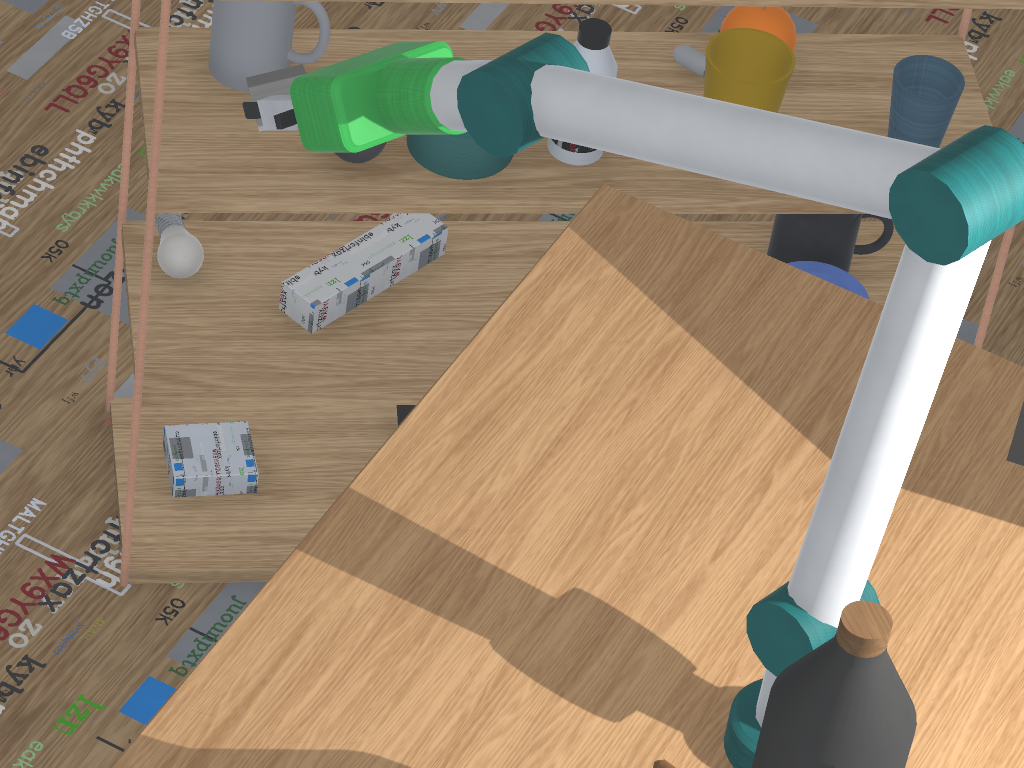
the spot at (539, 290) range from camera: 2.86 meters
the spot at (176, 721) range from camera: 2.52 meters
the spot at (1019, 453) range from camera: 2.60 meters
